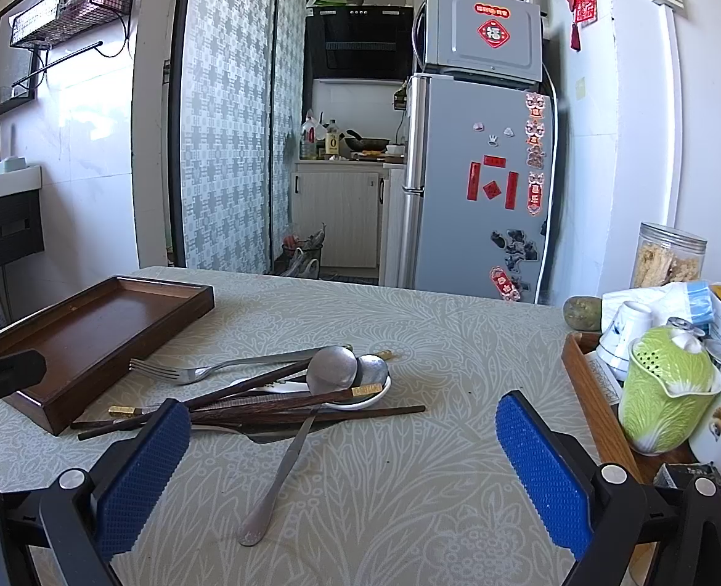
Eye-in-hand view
**camera to the spot at pixel (336,36) longer than camera to the spot at pixel (69,89)? Write 1 for yes and 0 for no.**
1

**How far are the spot at pixel (556,212) and the spot at pixel (570,505) from each other? Give it in m.**
about 1.077 m

**How much depth separates the spot at pixel (570,505) from the spot at pixel (590,132)? Give it in m.**
about 0.682 m

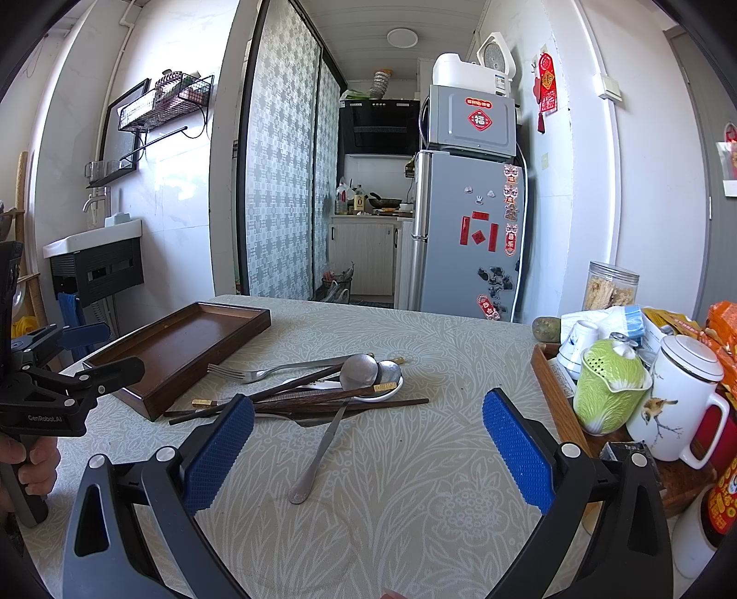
**camera to the spot at pixel (384,528) longer than camera to the spot at pixel (266,333)? Write 1 for yes and 0 for no.**
0

**How far are the spot at pixel (225,234) and the spot at pixel (384,528) from each other? Give it in m.**
about 0.968 m

**How much depth separates the spot at pixel (345,419) from the spot at pixel (549,213)? Give it in m.**
about 0.501 m

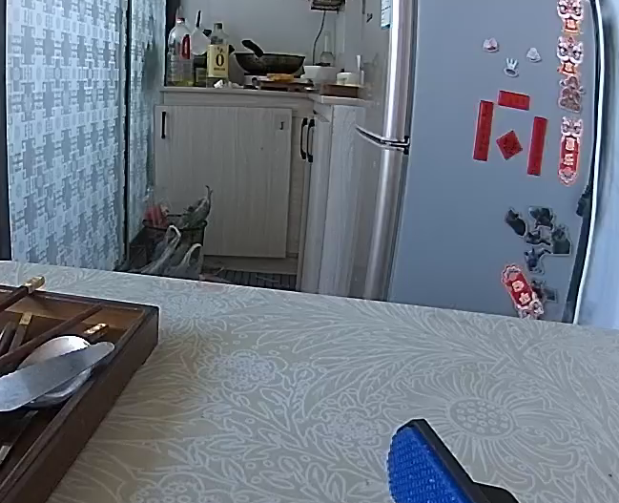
**camera to the spot at pixel (531,425) longer than camera to the spot at pixel (131,448)? Write 1 for yes and 0 for no.**
1

**How far are the spot at pixel (499,449) and the spot at pixel (40,153) from each other? Give it in m.**
about 1.118 m

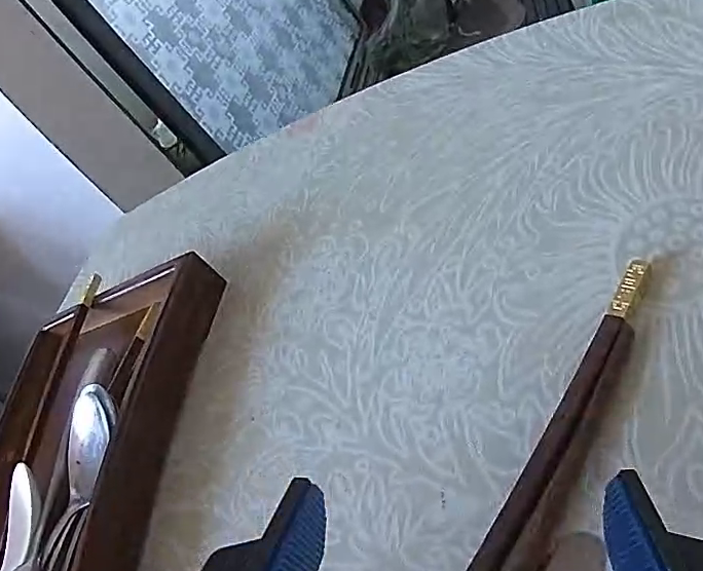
**camera to the spot at pixel (189,220) longer than camera to the spot at pixel (592,533)? Write 1 for yes and 0 for no.**
1

**How far are the spot at pixel (592,533) and the spot at pixel (323,148) from each other? Give it in m.**
about 0.287 m

